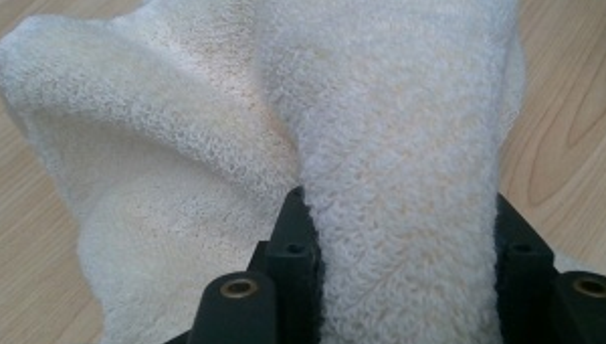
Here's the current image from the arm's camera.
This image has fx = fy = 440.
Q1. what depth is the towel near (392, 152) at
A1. 8.2cm.

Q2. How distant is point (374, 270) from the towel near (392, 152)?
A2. 2.3cm.

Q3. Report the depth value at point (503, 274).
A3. 7.2cm.

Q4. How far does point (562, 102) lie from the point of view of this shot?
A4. 21.6cm.

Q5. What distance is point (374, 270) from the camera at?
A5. 7.3cm.

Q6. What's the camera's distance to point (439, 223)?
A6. 7.4cm.

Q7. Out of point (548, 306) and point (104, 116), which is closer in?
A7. Point (548, 306).

